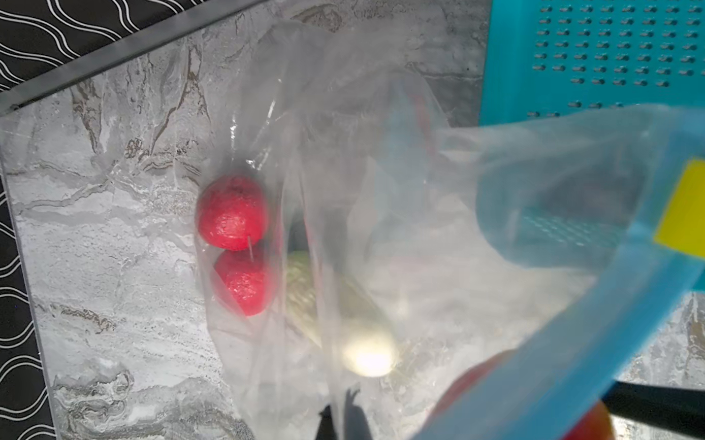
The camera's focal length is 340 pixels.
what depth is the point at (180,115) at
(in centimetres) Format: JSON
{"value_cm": 35.0}
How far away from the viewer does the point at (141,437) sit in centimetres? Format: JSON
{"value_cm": 35.2}
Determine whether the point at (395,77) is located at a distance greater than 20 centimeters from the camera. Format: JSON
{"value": true}
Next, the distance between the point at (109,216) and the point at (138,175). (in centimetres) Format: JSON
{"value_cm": 5.5}
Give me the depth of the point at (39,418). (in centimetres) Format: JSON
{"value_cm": 41.2}
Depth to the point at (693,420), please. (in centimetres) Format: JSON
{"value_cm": 10.1}
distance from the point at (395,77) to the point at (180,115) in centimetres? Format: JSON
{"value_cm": 21.9}
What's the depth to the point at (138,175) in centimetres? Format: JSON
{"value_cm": 35.7}
